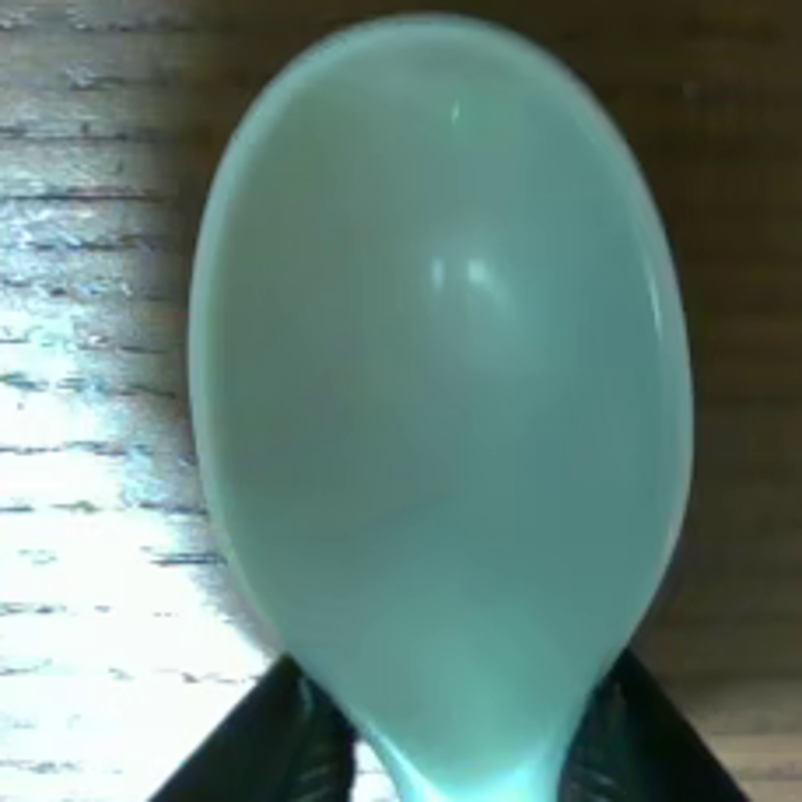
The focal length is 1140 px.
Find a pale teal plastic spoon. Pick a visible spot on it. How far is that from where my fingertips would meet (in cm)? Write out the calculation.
Where the fingertips would meet: at (446, 739), depth: about 9.5 cm
Pale teal plastic spoon: at (439, 372), depth: about 7.6 cm
Ahead = object depth - fingertip depth = 7.6 - 9.5 = -1.9 cm
Right of the fingertips: about 0.0 cm
Down from the fingertips: about -3.1 cm
Straight-line distance = sqrt(ahead^2 + right^2 + down^2) = sqrt((-1.9)^2 + 0.0^2 + (-3.1)^2) = 3.6 cm
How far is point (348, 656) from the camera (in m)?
0.082
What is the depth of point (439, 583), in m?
0.080
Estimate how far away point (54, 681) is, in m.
0.095
